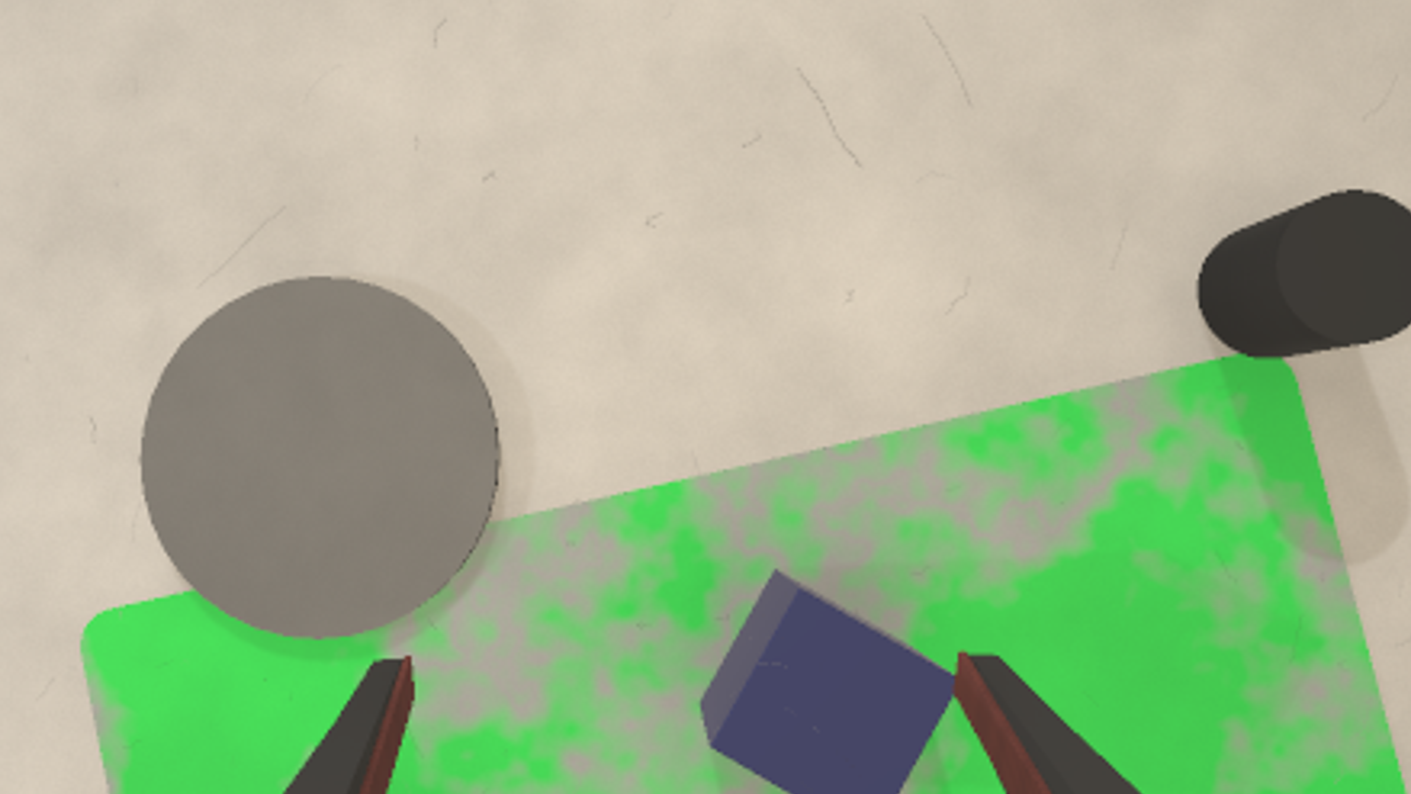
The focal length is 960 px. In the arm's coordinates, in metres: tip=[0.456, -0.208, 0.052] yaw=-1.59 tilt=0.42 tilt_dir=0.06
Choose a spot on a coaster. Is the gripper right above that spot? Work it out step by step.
Coaster: pixel (319, 458)
Spot straight below the gripper: (663, 571)
Offset right in the picture ≈ -0.093 m
Offset up in the picture ≈ 0.032 m
Picture right, in the arm's axes = (cos(yaw), sin(yaw)) = (cos(-1.59), sin(-1.59)) = (-0.019, -1.000)
Picture up, in the arm's axes = (-sin(yaw), cos(yaw)) = (1.000, -0.019)
Move = offset right × picture right + offset up × picture up = -0.093 × (-0.019, -1.000) + 0.032 × (1.000, -0.019) = (0.034, 0.092) m
Goal = tip + move = (0.456, -0.208) + (0.034, 0.092) = (0.490, -0.116) m
Distance to move = √(0.034² + 0.092²) = 0.098 m
Lined up (within 0.02 m)? 0.098 ≥ 0.02, so no
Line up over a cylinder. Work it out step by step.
Cylinder: pixel (1319, 278)
Spot straight below the gripper: (663, 571)
Offset right in the picture ≈ 0.152 m
Offset up in the picture ≈ 0.069 m
Picture right, in the arm's axes = (cos(yaw), sin(yaw)) = (cos(-1.59), sin(-1.59)) = (-0.019, -1.000)
Picture up, in the arm's axes = (-sin(yaw), cos(yaw)) = (1.000, -0.019)
Move = offset right × picture right + offset up × picture up = 0.152 × (-0.019, -1.000) + 0.069 × (1.000, -0.019) = (0.066, -0.153) m
Goal = tip + move = (0.456, -0.208) + (0.066, -0.153) = (0.522, -0.361) m
Distance to move = √(0.066² + (-0.153)²) = 0.167 m
Already lined up (within 0.02 m)? 0.167 ≥ 0.02, so no
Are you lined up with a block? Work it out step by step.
Block: pixel (824, 705)
Spot straight below the gripper: (663, 571)
Offset right in the picture ≈ 0.034 m
Offset up in the picture ≈ -0.025 m
Picture right, in the arm's axes = (cos(yaw), sin(yaw)) = (cos(-1.59), sin(-1.59)) = (-0.019, -1.000)
Picture up, in the arm's axes = (-sin(yaw), cos(yaw)) = (1.000, -0.019)
Move = offset right × picture right + offset up × picture up = 0.034 × (-0.019, -1.000) + (-0.025) × (1.000, -0.019) = (-0.026, -0.034) m
Goal = tip + move = (0.456, -0.208) + (-0.026, -0.034) = (0.430, -0.242) m
Distance to move = √((-0.026)² + (-0.034)²) = 0.043 m
Lined up (within 0.02 m)? 0.043 ≥ 0.02, so no
